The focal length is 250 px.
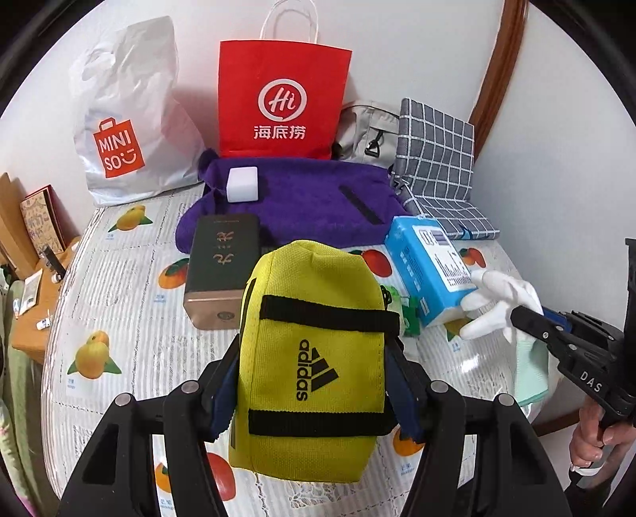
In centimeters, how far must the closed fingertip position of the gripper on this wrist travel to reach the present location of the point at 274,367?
4.2

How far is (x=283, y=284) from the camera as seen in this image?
10.4cm

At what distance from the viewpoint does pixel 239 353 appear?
0.096 metres

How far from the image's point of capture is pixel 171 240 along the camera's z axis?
31.4 centimetres

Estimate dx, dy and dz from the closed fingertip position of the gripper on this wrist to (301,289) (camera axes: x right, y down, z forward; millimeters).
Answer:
(-5, -29, -24)

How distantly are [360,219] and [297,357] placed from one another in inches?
13.67

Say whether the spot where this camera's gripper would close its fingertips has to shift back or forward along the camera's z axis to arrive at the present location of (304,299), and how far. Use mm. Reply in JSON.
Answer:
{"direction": "back", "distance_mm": 26}

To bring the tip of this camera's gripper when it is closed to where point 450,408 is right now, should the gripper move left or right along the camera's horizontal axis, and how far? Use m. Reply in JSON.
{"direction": "right", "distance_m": 0.044}

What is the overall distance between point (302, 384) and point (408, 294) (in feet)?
0.903

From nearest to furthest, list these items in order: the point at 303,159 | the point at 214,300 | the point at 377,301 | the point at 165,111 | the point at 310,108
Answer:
the point at 377,301
the point at 214,300
the point at 165,111
the point at 310,108
the point at 303,159

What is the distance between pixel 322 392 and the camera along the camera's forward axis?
0.092 meters

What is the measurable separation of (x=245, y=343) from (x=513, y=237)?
0.765 meters

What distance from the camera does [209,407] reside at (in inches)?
2.67

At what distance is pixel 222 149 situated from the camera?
0.397 m

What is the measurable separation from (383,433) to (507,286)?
15.3 cm

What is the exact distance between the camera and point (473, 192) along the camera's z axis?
65.1 cm

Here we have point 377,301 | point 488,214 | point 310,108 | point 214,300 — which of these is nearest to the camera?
point 377,301

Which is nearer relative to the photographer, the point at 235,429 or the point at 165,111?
the point at 235,429

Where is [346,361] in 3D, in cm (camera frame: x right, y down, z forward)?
(1.4, 3.6, 9.9)

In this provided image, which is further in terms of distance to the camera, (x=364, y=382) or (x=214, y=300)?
(x=214, y=300)

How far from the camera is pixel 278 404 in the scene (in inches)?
3.36

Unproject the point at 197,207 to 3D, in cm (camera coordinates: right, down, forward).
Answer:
(-16.2, -9.6, 30.5)

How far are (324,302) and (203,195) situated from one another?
0.319 meters

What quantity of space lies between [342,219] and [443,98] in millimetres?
525

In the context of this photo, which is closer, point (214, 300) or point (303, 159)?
point (214, 300)

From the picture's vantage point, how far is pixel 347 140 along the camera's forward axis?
1.507 ft

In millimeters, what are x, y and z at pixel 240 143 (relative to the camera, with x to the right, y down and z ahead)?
(-138, -249, 395)
